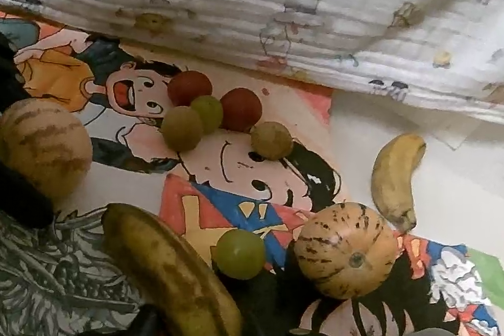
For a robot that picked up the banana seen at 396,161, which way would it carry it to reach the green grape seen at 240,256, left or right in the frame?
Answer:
left
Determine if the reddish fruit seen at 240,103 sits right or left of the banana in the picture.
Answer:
left
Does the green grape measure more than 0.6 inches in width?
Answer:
yes
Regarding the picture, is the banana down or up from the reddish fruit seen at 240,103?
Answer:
down
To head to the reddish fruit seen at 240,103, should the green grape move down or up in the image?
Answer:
up
